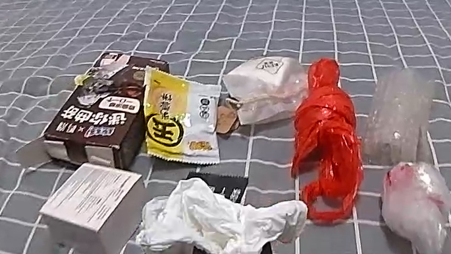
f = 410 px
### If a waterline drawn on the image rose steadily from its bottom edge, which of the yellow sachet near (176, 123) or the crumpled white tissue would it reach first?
the crumpled white tissue

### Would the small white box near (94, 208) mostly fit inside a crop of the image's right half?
no

